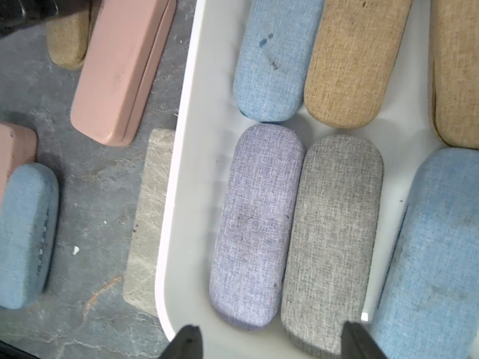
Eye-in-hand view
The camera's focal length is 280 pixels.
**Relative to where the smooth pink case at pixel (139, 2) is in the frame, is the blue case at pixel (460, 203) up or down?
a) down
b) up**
a)

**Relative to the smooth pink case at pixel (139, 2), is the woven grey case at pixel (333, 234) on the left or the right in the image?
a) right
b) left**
a)

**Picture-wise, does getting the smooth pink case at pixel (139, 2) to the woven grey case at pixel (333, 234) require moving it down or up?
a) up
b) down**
b)

